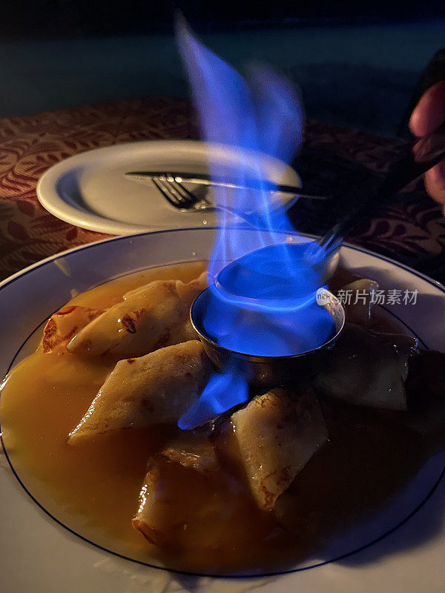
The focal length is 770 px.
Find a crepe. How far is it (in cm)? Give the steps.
Location: (147, 391)
Opposite edges: (70, 434), (206, 356)
Size in the image = √((206 - 70)² + (434 - 356)²) = 157 px
Physical size ≈ 7.6 cm
Depth = focal length · physical size / size in the image = 770 · 7.6 / 157 = 37.3 cm
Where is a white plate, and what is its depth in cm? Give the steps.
Location: (139, 200)
Opposite edges: (39, 196), (291, 169)
Size in the image = √((291 - 39)² + (196 - 169)²) = 253 px
Physical size ≈ 17.9 cm
Depth = focal length · physical size / size in the image = 770 · 17.9 / 253 = 54.5 cm
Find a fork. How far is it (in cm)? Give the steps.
Location: (193, 199)
Opposite edges: (151, 179), (257, 224)
Size in the image = √((257 - 151)² + (224 - 179)²) = 115 px
Physical size ≈ 7.9 cm
Depth = focal length · physical size / size in the image = 770 · 7.9 / 115 = 52.9 cm
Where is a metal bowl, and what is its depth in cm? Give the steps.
Location: (268, 364)
Opposite edges: (203, 345), (328, 352)
Size in the image = √((328 - 203)² + (352 - 345)²) = 125 px
Physical size ≈ 6.1 cm
Depth = focal length · physical size / size in the image = 770 · 6.1 / 125 = 37.6 cm
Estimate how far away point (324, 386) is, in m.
0.379
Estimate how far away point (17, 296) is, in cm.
42.4
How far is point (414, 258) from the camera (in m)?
0.481
